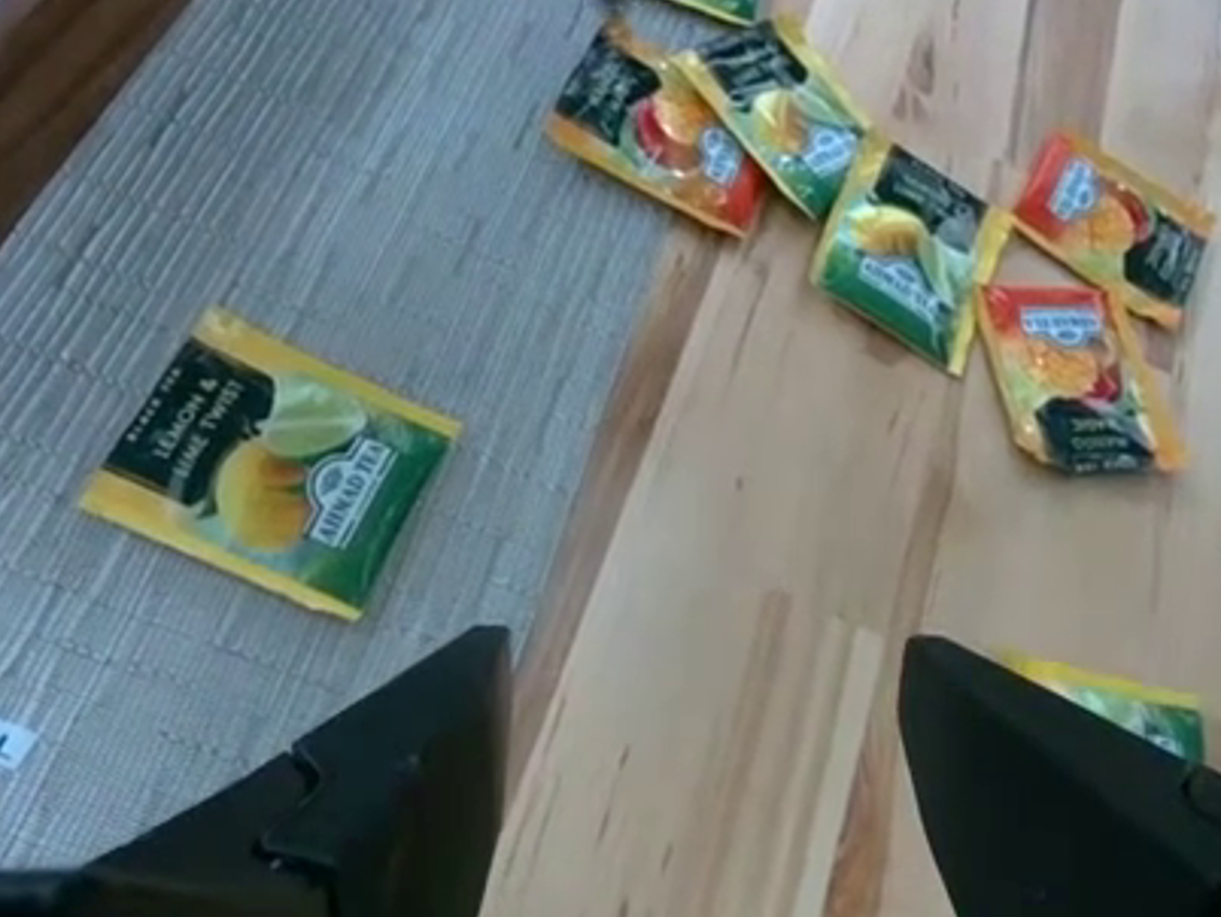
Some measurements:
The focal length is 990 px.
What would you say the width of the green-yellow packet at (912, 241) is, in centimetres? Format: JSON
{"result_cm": 5.9}
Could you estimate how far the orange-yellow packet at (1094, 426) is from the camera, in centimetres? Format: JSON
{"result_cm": 34.2}
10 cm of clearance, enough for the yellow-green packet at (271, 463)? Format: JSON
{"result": true}
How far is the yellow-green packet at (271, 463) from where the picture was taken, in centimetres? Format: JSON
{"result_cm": 26.3}
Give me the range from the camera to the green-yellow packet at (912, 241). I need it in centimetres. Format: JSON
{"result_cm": 34.9}
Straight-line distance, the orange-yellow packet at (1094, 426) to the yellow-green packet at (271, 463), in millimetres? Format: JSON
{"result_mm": 269}
